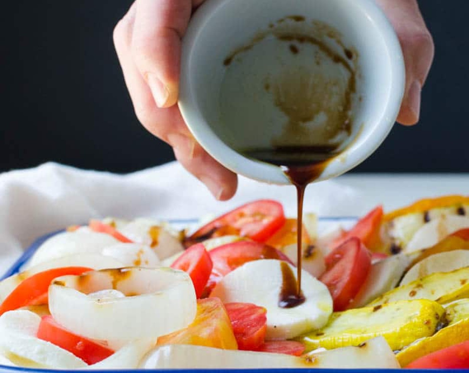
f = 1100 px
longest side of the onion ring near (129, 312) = 5.0 centimeters
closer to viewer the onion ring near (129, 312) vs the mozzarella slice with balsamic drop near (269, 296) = The onion ring
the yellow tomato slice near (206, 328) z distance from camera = 37.8 centimeters
